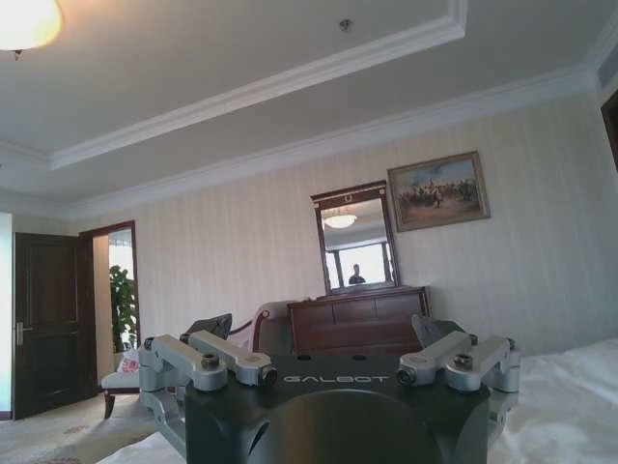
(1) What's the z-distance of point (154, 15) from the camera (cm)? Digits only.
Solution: 219.9
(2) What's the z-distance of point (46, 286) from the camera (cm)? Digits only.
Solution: 434.1
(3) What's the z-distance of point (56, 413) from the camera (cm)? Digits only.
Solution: 396.0
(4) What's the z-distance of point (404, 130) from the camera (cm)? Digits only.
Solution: 360.1
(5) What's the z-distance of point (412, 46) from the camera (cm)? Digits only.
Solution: 264.3
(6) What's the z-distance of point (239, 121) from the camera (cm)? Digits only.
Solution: 331.7
